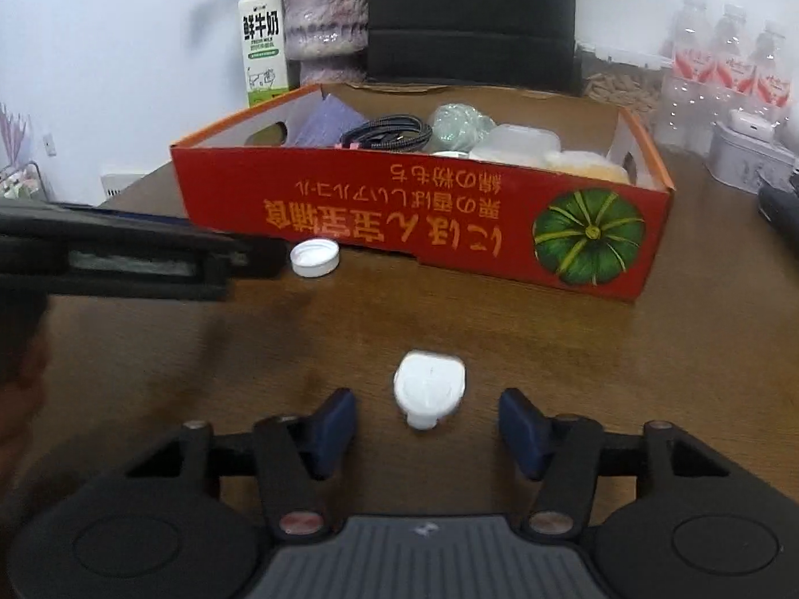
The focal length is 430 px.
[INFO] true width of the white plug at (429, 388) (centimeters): 2.8
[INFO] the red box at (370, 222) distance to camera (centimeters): 24.7
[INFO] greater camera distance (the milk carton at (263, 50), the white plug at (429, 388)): milk carton
